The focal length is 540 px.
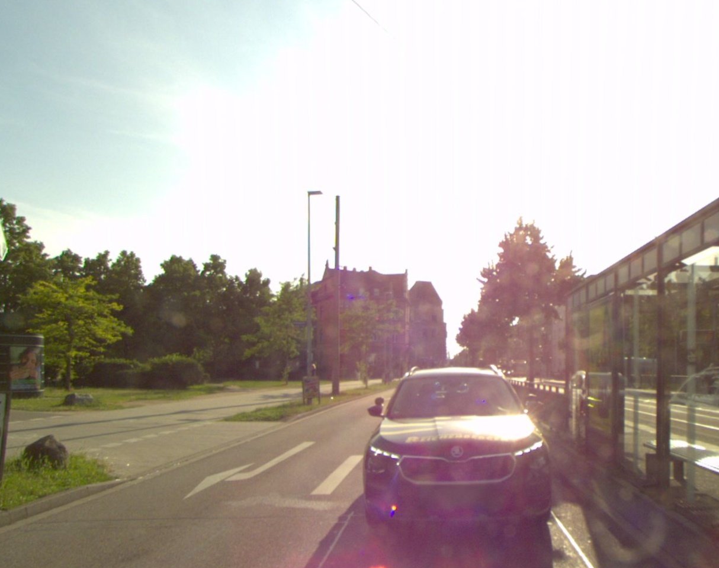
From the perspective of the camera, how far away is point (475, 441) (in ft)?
15.1

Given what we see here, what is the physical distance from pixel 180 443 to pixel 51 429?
4.00 m

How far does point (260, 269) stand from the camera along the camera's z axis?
65164 millimetres

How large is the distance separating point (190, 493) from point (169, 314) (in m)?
51.7

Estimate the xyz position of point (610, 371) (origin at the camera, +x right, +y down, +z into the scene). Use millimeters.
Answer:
(3132, 1060, 6173)

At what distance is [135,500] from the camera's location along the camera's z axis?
736 cm

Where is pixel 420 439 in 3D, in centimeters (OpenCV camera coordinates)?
(61, 147, 494)

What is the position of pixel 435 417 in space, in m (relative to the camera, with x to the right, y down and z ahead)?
(1.03, 1.73, 6.73)

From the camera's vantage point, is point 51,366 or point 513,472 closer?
point 513,472

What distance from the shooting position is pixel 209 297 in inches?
2407

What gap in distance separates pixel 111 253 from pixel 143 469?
52259mm

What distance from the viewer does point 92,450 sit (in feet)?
36.6

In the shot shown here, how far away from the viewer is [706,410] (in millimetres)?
19124

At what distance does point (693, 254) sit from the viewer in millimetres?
4257

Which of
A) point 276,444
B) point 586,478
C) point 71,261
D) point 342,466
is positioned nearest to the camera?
point 586,478

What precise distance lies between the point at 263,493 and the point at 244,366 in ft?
221

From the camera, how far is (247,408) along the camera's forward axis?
20940 mm

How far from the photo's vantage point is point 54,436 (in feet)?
42.4

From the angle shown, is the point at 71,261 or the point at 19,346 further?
the point at 71,261

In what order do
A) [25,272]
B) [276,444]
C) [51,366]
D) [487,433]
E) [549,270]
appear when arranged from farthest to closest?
[25,272]
[51,366]
[549,270]
[276,444]
[487,433]

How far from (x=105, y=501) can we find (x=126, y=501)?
0.88ft

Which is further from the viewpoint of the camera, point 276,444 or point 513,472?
point 276,444

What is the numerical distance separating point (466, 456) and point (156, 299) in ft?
177
